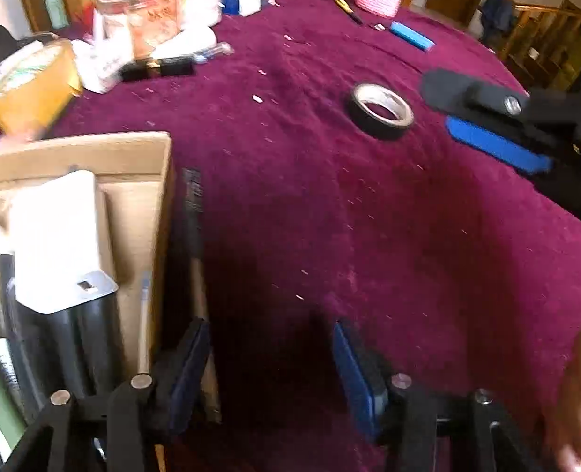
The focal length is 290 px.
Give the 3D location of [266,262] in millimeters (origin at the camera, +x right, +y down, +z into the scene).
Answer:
(-13, 14, 157)

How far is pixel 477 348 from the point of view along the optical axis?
15.2 centimetres

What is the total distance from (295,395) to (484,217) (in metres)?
0.20

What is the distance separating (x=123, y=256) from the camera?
0.446ft

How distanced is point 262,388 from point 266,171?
131 millimetres

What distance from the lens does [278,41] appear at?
0.28 m

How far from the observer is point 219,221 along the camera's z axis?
0.539ft

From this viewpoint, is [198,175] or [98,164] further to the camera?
[198,175]

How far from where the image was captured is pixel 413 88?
27.8 cm

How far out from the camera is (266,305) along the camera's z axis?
0.480ft

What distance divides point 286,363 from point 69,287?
4.24 inches

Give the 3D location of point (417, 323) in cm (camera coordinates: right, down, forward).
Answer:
(7.6, 5.1, 15.4)

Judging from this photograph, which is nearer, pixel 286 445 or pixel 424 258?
pixel 286 445

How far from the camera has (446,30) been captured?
0.46 m

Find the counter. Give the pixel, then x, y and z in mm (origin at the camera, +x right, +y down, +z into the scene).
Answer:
[366,239], at (47, 2, 174)

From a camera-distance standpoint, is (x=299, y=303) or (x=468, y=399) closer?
(x=468, y=399)

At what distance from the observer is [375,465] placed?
11.2 cm

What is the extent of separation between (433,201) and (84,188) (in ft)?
0.74
